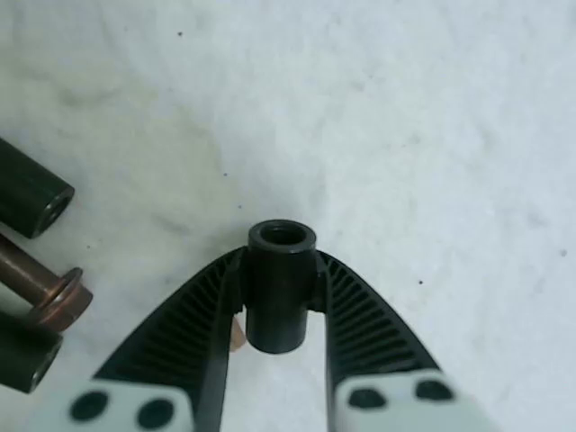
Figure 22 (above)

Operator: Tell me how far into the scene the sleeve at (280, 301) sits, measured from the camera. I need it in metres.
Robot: 0.116
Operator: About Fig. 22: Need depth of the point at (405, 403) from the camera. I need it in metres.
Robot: 0.074
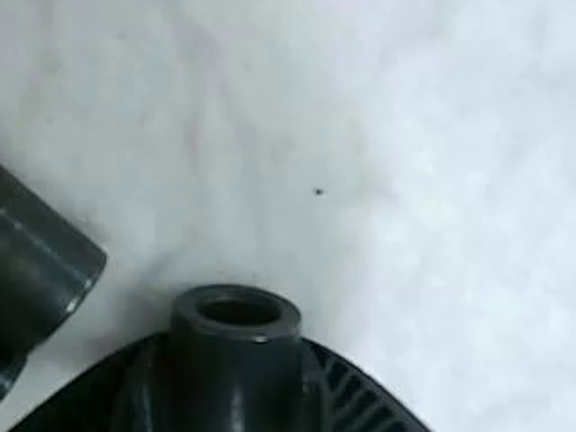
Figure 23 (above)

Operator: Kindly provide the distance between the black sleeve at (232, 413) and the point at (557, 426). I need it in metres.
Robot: 0.055
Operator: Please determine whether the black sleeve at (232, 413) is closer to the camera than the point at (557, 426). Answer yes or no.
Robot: yes
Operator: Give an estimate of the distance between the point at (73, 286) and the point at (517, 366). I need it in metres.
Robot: 0.069
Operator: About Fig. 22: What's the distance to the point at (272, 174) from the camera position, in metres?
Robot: 0.131
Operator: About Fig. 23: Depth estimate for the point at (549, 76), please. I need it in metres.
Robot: 0.114
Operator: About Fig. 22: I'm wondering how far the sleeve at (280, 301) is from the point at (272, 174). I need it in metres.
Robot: 0.041
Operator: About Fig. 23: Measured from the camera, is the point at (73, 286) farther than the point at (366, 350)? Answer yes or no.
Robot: no
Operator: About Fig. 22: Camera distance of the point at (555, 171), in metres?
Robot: 0.137
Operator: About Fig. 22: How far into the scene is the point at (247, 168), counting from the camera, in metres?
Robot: 0.130
